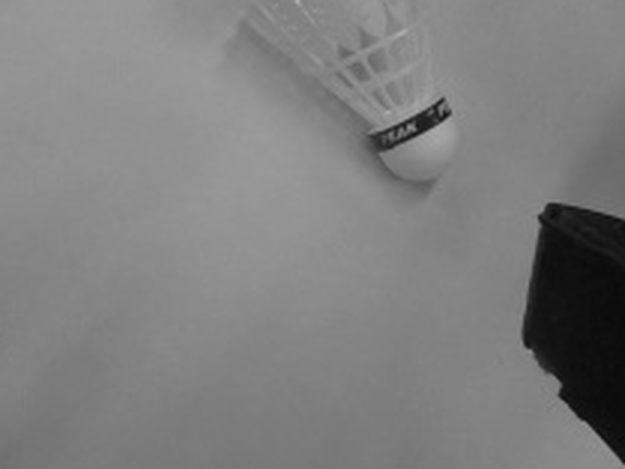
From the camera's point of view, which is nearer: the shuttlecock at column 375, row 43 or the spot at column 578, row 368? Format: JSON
{"result": "spot at column 578, row 368"}
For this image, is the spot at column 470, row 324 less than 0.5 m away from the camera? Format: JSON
{"result": true}
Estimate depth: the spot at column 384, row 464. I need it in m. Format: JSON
{"result_m": 0.192}
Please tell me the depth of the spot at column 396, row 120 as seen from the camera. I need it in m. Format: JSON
{"result_m": 0.205}
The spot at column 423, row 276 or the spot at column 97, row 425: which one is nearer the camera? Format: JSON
{"result": "spot at column 97, row 425"}
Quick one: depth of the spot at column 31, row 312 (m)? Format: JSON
{"result_m": 0.158}
